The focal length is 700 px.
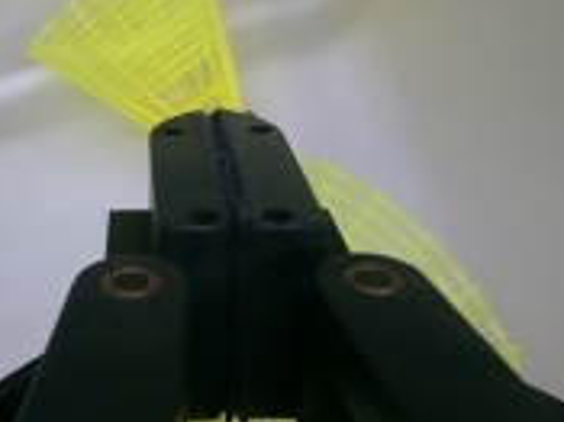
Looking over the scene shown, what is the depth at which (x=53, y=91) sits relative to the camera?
0.748ft

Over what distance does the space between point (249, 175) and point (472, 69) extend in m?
0.117

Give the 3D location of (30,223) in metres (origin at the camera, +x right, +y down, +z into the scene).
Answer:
(-0.083, 0.004, 0.221)

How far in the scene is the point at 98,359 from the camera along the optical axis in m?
0.066

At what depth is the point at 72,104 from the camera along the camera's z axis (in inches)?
9.00

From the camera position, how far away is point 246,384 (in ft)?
0.299

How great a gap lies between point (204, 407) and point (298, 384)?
0.012 metres

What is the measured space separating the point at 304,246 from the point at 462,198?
14.3 centimetres

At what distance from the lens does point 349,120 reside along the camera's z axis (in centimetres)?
24.3

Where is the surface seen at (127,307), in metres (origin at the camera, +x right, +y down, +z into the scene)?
(-0.017, 0.010, 0.074)

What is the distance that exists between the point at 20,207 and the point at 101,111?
4.2cm

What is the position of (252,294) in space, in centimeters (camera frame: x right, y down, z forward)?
(-0.4, 1.1, 9.0)

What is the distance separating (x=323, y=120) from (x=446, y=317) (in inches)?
6.72

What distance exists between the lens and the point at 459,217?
228 mm

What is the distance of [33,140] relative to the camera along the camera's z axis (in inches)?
8.86

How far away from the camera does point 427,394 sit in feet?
0.214

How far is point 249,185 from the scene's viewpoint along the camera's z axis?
9.9 cm

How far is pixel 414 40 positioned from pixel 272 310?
15.2 cm
